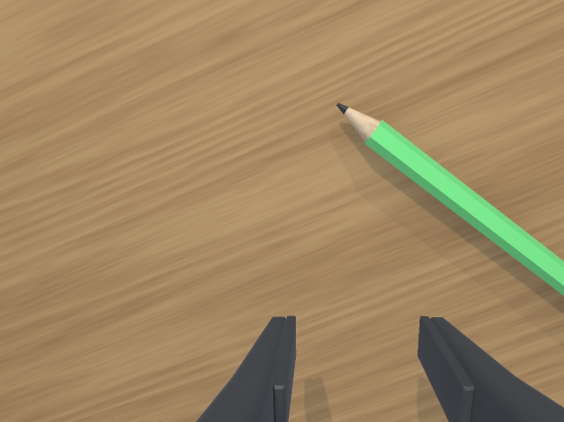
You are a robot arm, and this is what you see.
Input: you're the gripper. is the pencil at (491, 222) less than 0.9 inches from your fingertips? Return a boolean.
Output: False
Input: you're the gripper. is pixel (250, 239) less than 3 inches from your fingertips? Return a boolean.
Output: True
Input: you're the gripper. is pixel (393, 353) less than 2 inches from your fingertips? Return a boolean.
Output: True
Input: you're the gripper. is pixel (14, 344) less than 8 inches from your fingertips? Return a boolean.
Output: True
